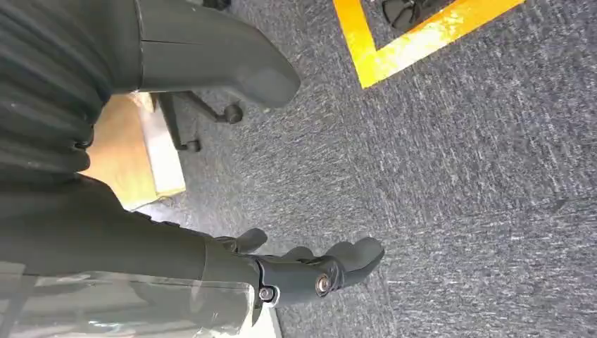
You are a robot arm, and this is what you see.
**What's the distance from my viewpoint to point <355, 306>? [cm] Digits only.**
86.1

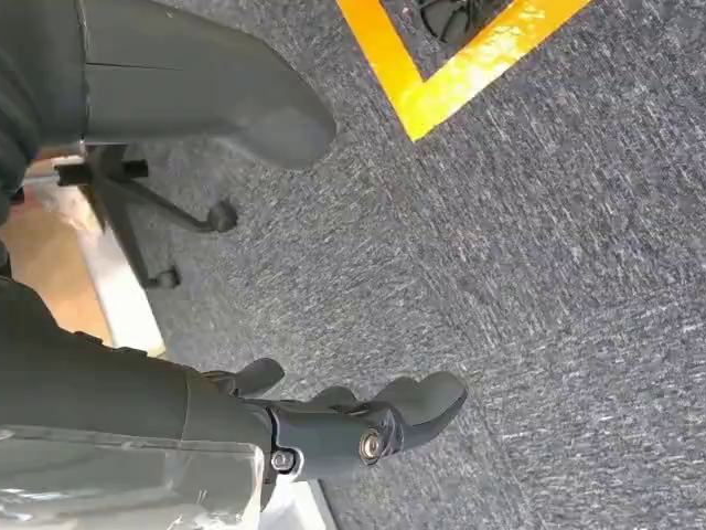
**What's the distance from my viewpoint to point <18, 246>? [cm] Digits only.**
136.5

